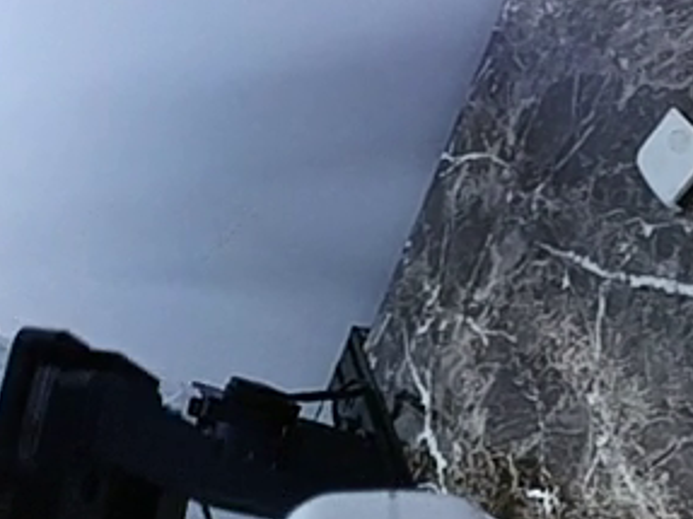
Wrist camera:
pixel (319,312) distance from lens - 793 mm
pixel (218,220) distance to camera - 755 mm
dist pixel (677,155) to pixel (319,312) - 483 mm
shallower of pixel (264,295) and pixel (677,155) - pixel (677,155)
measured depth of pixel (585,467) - 352 mm
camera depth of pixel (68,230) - 744 mm
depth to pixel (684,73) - 375 mm
